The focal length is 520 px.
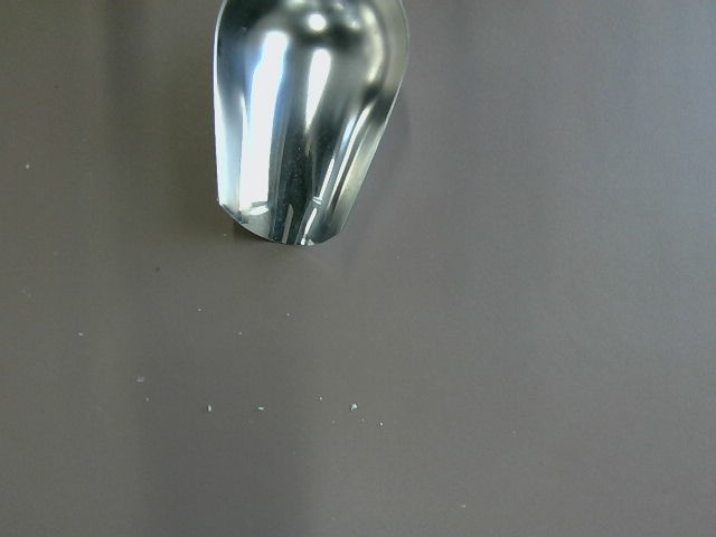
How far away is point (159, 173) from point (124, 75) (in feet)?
0.201

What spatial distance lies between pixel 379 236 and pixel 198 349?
12.0cm

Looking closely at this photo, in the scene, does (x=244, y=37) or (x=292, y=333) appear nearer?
(x=244, y=37)

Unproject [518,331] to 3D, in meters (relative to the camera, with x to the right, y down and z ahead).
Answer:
(0.088, 0.036, 0.285)

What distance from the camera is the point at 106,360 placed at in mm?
292

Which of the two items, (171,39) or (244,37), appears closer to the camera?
(244,37)

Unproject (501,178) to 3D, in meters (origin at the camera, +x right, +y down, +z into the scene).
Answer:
(0.079, -0.049, 0.288)

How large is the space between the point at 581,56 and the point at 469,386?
195 millimetres

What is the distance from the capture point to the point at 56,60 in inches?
11.81

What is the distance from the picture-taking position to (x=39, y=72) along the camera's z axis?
11.81 inches

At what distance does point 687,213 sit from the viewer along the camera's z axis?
0.284 m

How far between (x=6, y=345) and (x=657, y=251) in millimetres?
370

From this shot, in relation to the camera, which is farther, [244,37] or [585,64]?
[585,64]

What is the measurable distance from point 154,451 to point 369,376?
128 mm

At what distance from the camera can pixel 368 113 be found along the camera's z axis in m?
0.261

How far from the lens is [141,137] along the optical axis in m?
0.297

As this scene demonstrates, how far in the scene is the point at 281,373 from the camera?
0.289 m

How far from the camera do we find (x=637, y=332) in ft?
0.928

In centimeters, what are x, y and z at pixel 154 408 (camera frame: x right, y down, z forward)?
(-11.5, 8.0, 29.0)

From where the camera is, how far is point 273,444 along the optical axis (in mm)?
287

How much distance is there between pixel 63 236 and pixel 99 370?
7.9 centimetres
